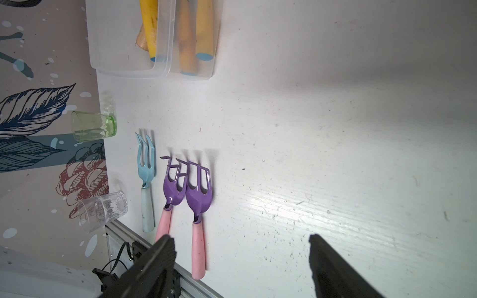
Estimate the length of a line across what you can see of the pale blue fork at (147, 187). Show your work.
Physical size ≈ 19.9 cm
Opposite edges: (145, 141), (150, 231)
Size in pixels = sqrt((150 - 145)^2 + (231 - 141)^2) = 90 px
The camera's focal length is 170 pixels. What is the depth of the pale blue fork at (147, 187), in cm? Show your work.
Depth = focal length * physical size / size in pixels = 170 * 19.9 / 90 = 37.6 cm
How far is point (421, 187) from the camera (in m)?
0.150
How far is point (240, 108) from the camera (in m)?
0.242
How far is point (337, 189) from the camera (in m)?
0.187
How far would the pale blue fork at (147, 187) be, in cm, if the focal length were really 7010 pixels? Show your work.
Depth = focal length * physical size / size in pixels = 7010 * 19.9 / 90 = 1550.0 cm
